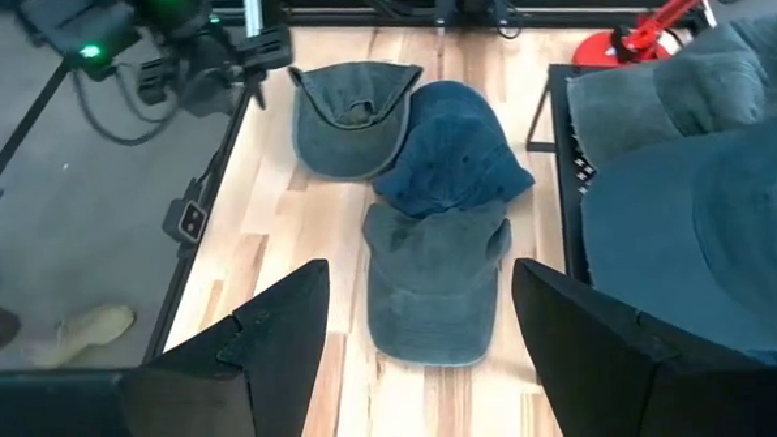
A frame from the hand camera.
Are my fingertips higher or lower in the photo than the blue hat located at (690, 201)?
In the photo, the fingertips appear lower than the blue hat located at (690, 201).
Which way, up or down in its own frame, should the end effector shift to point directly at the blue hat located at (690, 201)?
Shift down.
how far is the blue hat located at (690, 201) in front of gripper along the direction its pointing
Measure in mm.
163 mm from the fingertips.
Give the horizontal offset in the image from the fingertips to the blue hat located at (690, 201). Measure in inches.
Should be 7.4 in right.
